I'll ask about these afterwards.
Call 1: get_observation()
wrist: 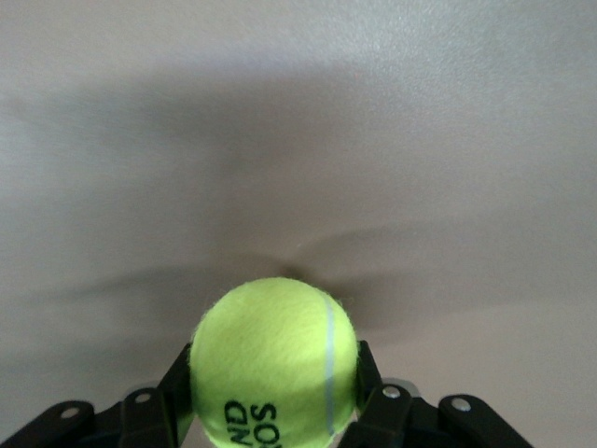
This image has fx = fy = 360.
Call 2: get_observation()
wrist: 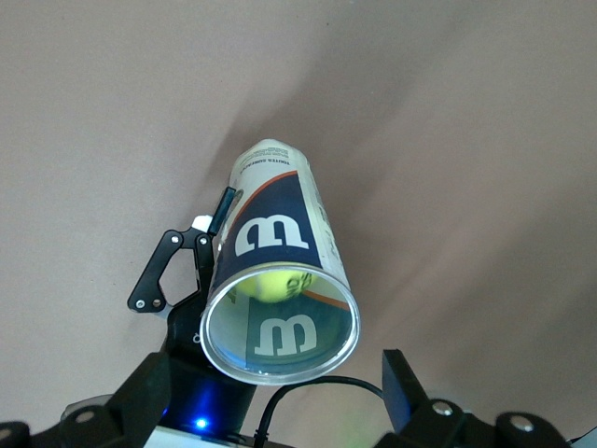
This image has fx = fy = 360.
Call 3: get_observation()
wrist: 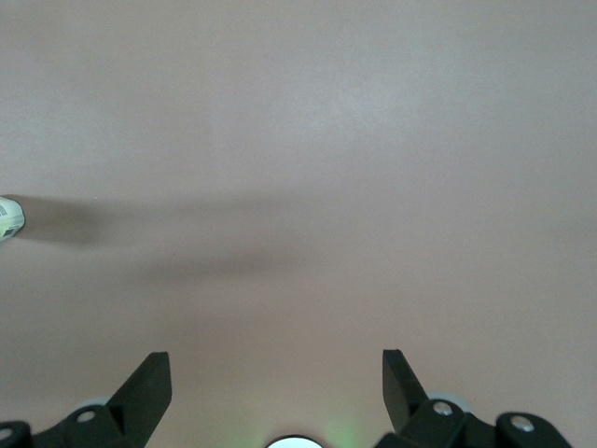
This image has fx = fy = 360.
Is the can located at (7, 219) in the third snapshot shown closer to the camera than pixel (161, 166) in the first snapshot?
no
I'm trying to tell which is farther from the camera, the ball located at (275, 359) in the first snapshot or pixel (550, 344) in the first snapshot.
pixel (550, 344) in the first snapshot
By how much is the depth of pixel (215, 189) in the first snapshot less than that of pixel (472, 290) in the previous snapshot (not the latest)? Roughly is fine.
289 millimeters
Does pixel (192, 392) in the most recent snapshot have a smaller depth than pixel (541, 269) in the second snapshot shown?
no
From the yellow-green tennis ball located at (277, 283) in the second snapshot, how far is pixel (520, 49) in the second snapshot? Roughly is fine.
298 millimeters
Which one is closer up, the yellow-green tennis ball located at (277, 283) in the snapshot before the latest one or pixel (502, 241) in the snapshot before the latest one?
the yellow-green tennis ball located at (277, 283) in the snapshot before the latest one
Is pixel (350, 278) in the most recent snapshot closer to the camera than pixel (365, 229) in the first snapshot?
no
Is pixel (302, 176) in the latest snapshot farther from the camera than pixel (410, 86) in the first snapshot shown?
yes
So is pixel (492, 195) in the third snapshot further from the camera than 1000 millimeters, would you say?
no
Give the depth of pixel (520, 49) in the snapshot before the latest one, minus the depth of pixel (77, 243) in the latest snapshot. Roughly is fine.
-304 millimeters
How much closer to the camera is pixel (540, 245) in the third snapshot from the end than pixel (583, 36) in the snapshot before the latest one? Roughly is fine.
147 millimeters
